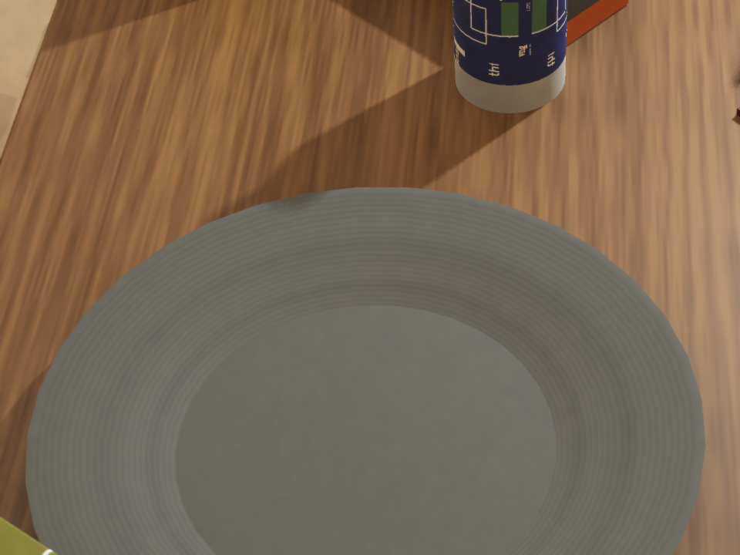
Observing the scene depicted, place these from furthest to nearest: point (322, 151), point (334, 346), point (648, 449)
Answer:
point (322, 151)
point (334, 346)
point (648, 449)

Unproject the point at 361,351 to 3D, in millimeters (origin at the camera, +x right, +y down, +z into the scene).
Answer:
(-3, 27, 627)

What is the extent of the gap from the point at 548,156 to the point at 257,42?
0.15 m

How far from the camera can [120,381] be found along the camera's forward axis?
61.2cm

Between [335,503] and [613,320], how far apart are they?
0.12 m

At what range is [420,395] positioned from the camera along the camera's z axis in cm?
61.1

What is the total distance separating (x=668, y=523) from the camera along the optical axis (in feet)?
1.80

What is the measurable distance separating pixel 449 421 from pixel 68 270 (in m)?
0.17

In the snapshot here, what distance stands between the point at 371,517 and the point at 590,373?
95 millimetres

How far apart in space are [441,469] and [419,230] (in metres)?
0.11

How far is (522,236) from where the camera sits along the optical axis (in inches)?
25.40

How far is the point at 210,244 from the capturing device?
651 mm

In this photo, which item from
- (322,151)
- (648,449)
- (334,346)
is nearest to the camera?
(648,449)

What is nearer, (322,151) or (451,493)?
(451,493)

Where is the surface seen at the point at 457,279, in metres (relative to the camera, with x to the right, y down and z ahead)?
(0.032, 0.001, 0.642)

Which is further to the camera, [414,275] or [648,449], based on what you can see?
[414,275]

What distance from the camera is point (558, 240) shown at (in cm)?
64.1

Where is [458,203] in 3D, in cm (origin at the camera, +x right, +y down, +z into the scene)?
(3.4, -2.8, 65.7)

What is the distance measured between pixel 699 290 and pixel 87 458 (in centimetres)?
23.2

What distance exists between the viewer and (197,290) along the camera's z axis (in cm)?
64.0

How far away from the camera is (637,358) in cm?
60.2

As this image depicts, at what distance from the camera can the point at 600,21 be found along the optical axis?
2.481 ft
